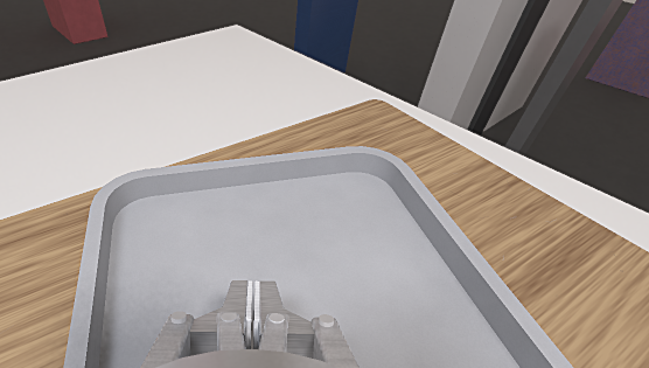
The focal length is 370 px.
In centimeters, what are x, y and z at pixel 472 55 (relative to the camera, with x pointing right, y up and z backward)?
(43.1, 38.3, -126.3)

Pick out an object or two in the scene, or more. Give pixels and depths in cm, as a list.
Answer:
- tray [354,271]: 19.1 cm

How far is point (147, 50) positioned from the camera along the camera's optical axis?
1.277 ft

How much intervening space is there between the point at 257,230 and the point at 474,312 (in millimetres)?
115

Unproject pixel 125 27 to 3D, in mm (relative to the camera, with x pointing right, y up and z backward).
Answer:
(-1326, 1034, -2338)

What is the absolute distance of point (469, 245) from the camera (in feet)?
0.642

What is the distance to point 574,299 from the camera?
0.203m

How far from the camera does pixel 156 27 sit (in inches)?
93.93

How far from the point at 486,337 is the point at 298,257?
0.093m

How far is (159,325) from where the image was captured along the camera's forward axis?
0.149 meters

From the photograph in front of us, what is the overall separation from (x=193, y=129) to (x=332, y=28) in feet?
5.598

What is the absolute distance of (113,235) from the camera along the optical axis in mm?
184

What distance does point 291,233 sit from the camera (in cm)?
20.5

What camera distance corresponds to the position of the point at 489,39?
1.245 m

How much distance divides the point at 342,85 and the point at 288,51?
0.094m
